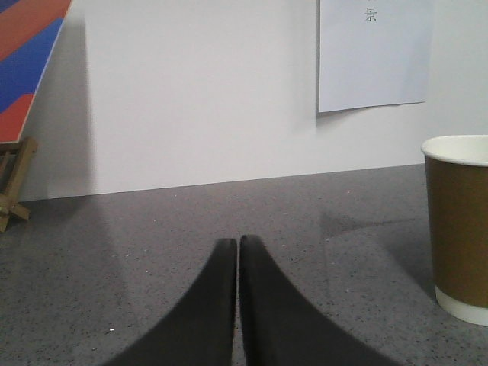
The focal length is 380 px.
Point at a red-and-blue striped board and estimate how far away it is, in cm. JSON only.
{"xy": [27, 53], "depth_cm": 48.4}
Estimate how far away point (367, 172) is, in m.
0.664
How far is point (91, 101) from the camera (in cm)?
64.6
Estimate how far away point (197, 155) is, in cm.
67.7
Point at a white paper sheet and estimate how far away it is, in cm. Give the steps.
Position in the image: (373, 53)
Endpoints: (316, 57), (428, 57)
Size in the image = 428 - 316 = 112 px
Physical size: about 18.5 cm
Distance = focal length * physical size / size in the image = 380 * 18.5 / 112 = 62.8 cm
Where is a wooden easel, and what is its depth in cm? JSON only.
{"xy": [14, 183], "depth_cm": 58.7}
